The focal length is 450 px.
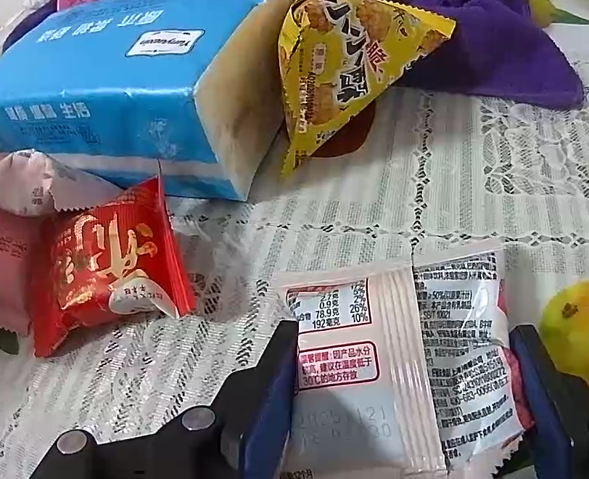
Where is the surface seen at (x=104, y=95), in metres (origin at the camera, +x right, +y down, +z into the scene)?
(-0.066, -0.046, 0.136)

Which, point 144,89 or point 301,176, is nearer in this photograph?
point 144,89

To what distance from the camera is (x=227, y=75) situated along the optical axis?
0.138 meters

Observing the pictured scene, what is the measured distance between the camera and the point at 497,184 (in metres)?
0.150

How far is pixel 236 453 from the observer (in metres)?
0.075

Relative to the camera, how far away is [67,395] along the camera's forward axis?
0.425 feet

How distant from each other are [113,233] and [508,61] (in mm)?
173

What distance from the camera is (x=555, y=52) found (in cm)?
16.8

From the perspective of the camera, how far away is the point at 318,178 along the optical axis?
16.8cm

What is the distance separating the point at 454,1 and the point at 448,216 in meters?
0.120

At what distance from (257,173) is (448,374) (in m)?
0.111

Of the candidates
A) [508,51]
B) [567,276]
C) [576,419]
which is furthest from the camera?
[508,51]

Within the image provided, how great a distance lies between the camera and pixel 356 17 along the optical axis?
0.476ft

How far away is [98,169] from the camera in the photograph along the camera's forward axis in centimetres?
17.1

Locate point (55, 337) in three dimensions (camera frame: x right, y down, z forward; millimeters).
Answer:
(-83, 33, 134)

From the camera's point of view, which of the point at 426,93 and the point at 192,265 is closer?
the point at 192,265

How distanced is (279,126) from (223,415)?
12.9 cm

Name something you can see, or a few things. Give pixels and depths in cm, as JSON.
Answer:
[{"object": "white packet", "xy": [399, 382], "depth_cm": 9.6}]
